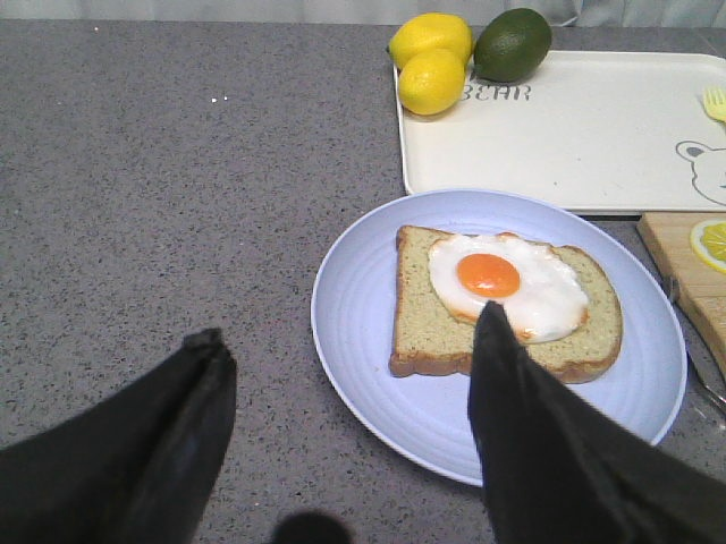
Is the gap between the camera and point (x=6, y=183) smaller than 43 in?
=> Yes.
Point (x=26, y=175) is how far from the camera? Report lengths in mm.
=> I'd say 475 mm.
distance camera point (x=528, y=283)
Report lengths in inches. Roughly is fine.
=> Its depth is about 14 in.
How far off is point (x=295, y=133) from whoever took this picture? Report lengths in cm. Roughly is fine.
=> Roughly 53 cm.
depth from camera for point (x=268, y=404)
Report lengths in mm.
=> 331 mm, roughly.
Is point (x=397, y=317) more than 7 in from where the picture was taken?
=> Yes.
